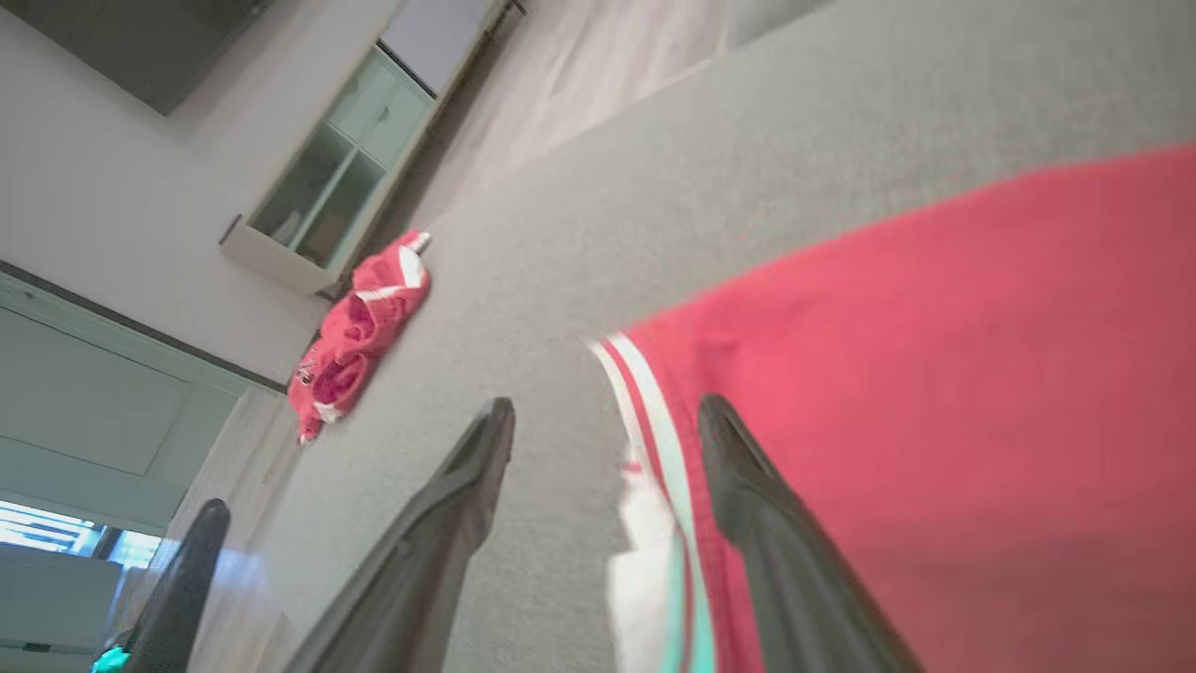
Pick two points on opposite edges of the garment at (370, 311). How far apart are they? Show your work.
Real size ≈ 25.1 cm
Edges: (300, 419), (423, 233)
Apparent size = √((423 − 300)² + (419 − 233)²) = 223 px
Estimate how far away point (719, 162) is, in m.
0.240
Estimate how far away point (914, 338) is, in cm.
13.0
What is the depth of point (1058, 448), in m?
0.106
